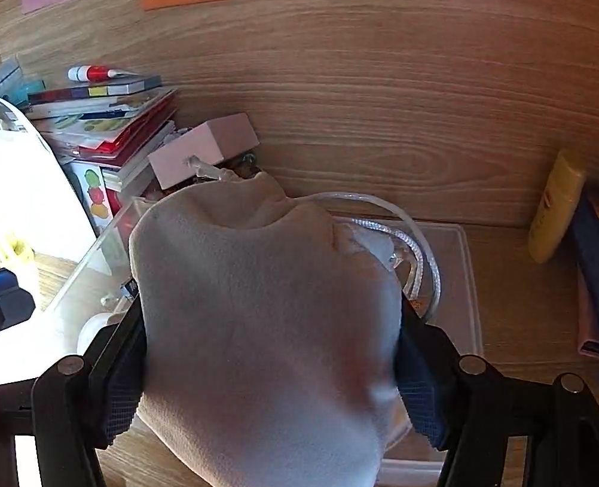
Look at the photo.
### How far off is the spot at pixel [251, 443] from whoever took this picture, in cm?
7.4 centimeters

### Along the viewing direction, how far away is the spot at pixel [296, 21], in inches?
9.9 inches

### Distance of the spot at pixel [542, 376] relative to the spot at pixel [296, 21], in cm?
33.1 centimeters

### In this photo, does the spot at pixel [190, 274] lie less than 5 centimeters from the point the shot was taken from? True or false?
False

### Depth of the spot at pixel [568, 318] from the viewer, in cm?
24.6 centimeters

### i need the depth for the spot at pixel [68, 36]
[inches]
11.4 inches

